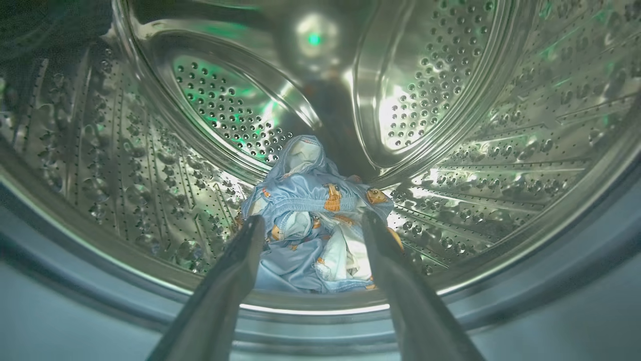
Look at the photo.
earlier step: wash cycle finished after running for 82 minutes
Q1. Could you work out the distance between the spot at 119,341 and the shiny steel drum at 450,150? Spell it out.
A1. Three hundred ninety-nine millimetres

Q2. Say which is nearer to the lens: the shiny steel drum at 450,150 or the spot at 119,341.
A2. The spot at 119,341

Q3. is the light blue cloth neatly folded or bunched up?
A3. bunched up

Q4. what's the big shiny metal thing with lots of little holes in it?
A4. a washing machine drum

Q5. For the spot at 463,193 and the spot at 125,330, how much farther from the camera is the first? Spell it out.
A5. One hundred fifty-eight millimetres

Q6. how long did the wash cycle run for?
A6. 82 minutes

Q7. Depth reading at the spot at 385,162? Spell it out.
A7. Four hundred ten millimetres

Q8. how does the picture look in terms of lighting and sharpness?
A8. it's a bit hazy and soft, with bright glare and a greenish tint.

